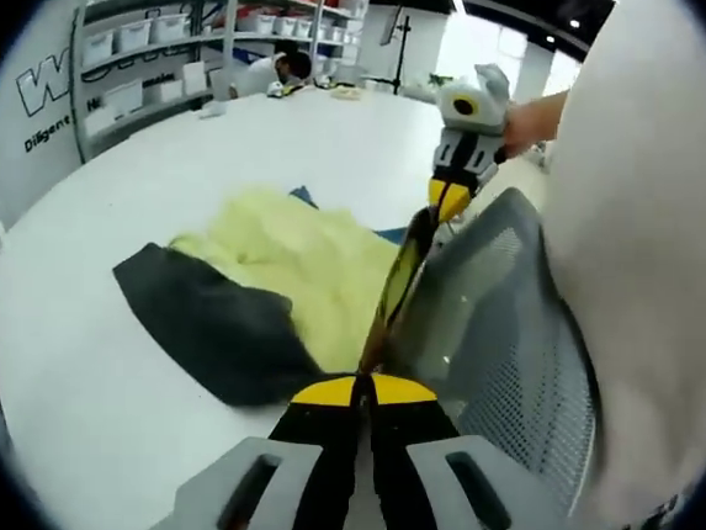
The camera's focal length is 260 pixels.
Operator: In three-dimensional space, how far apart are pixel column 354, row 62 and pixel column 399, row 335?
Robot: 211.0 inches
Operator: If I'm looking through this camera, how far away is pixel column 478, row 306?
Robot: 9.5 inches
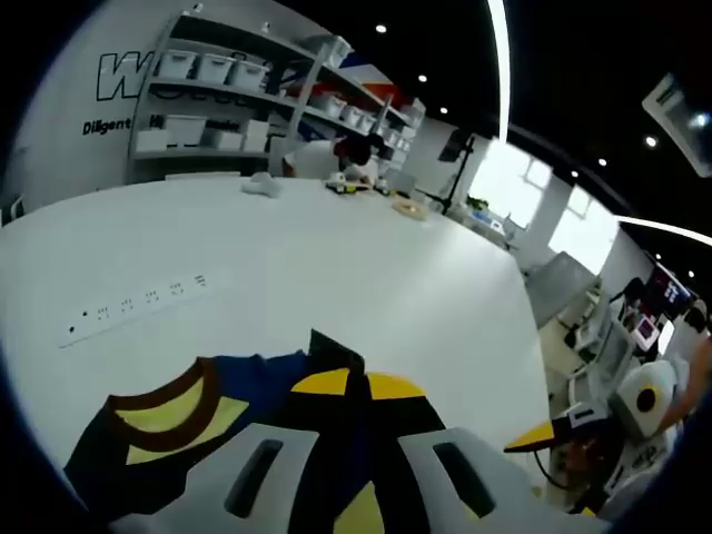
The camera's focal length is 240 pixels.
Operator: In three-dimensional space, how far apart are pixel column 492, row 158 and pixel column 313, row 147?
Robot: 197.1 inches
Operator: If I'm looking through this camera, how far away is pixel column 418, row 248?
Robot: 29.8 inches
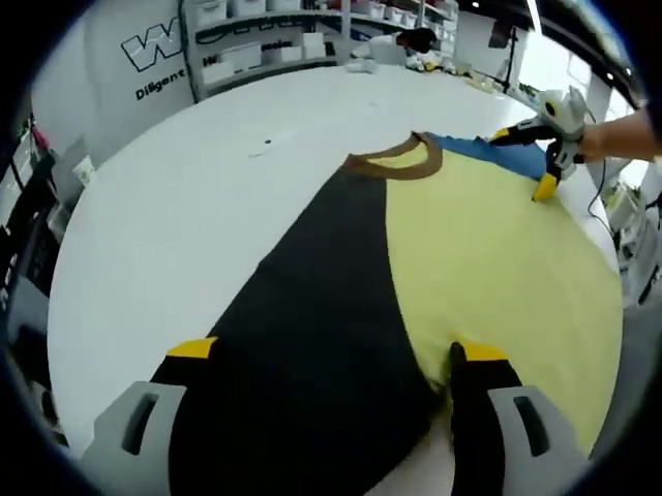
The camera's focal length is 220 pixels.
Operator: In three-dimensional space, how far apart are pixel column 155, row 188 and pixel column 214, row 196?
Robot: 5.2 inches
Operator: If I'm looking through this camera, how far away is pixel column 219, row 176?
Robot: 8.7 inches
